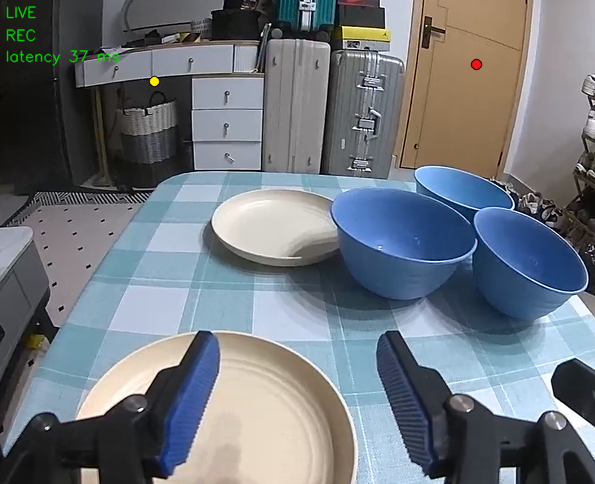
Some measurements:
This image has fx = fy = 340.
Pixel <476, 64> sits 1821 mm from the camera.
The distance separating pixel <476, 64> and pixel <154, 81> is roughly 2097 mm.
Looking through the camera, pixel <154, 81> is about 1765 mm away.
